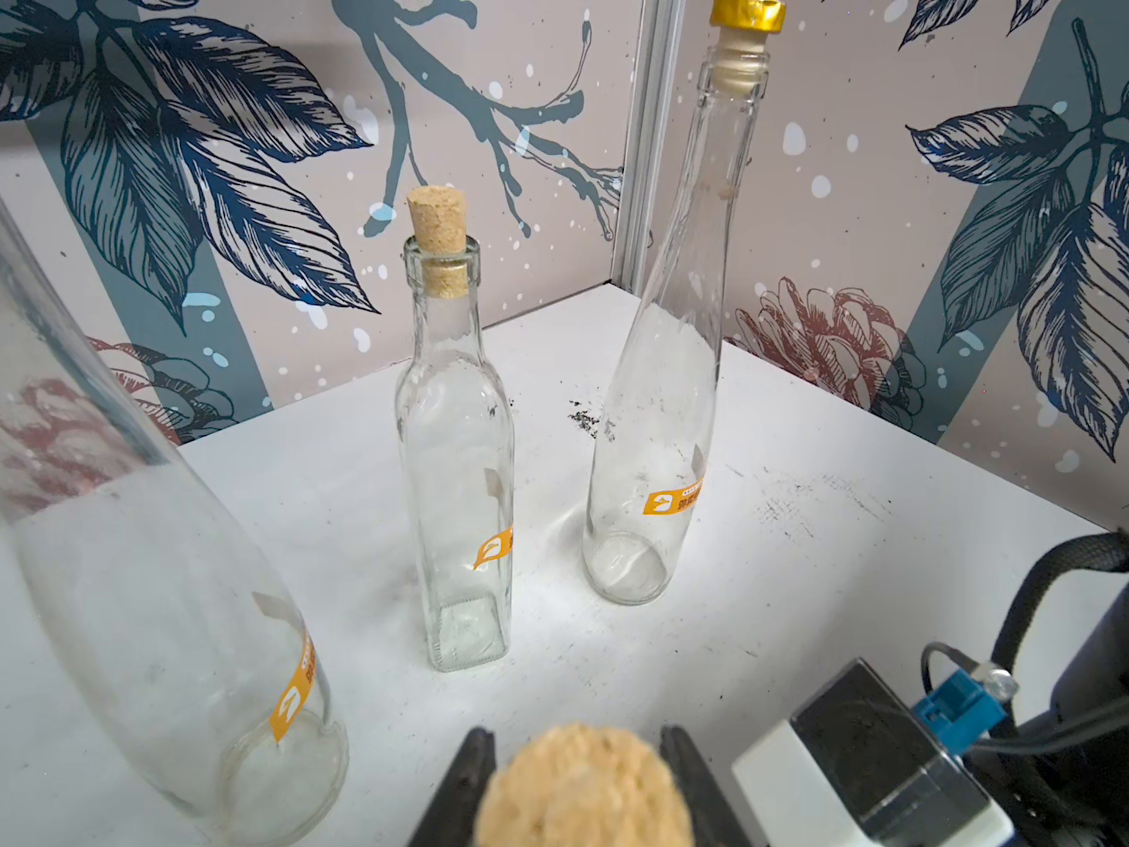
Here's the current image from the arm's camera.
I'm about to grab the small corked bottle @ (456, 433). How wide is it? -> 5.1 cm
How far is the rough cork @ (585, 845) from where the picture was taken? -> 6.8 cm
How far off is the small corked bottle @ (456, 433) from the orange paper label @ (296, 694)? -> 12.4 cm
